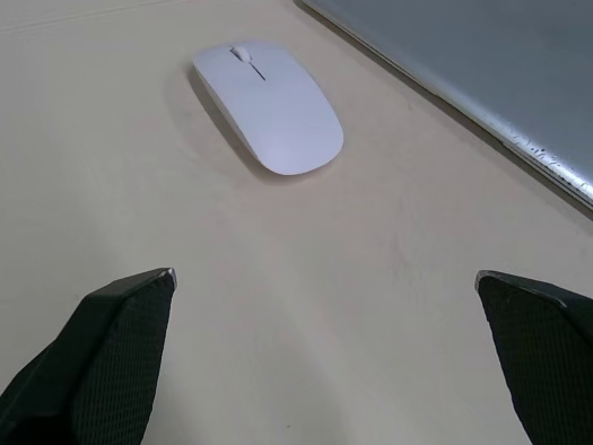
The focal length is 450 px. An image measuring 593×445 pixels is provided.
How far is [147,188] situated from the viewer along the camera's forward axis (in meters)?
0.230

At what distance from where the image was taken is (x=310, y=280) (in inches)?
7.99

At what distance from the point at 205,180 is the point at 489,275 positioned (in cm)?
16.9

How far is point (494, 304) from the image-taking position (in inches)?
3.73

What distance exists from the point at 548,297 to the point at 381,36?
0.863 feet

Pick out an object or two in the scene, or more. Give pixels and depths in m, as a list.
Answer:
- mouse (267, 107): 0.245 m

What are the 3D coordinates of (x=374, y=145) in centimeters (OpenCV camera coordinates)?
(4.5, -4.5, 26.1)

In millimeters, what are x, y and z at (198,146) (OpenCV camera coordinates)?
(-55, -43, 251)

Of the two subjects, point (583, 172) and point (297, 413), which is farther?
point (583, 172)

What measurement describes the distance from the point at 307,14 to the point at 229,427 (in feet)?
0.966

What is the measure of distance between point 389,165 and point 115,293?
19.9 cm

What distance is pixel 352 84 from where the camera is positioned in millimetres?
294

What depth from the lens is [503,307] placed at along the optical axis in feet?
0.299

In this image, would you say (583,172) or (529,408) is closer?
(529,408)

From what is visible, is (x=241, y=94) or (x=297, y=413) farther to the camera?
(x=241, y=94)

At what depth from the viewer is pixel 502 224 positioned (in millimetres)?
232

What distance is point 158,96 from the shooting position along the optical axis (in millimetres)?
273

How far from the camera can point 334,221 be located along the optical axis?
0.225 meters
